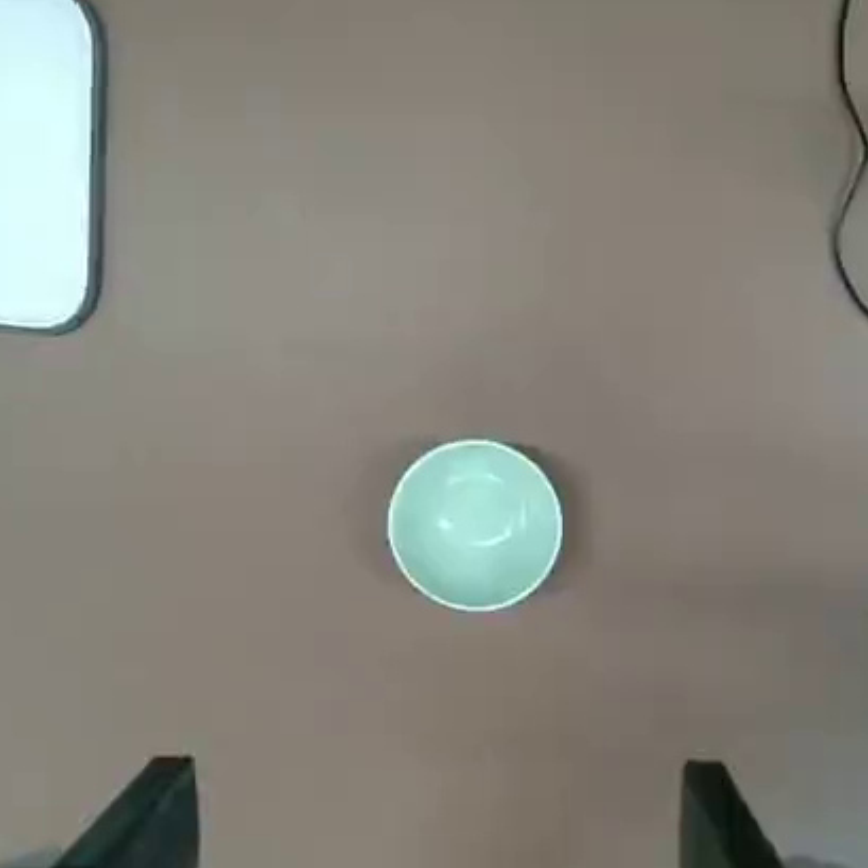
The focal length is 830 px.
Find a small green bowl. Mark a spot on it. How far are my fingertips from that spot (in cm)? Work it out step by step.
Where the fingertips would meet: pixel (443, 773), depth ≈ 15.6 cm
Small green bowl: pixel (476, 516), depth ≈ 61.8 cm
Ahead = object depth − fingertip depth = 61.8 − 15.6 = 46.2 cm
Right of the fingertips ≈ 0.0 cm
Down from the fingertips ≈ -4.3 cm
Distance = √(ahead² + right² + down²) = √(46.2² + 0.0² + (-4.3)²) = 46.4 cm
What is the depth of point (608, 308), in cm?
59.2
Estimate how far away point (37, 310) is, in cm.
61.3
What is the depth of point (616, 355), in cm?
59.7
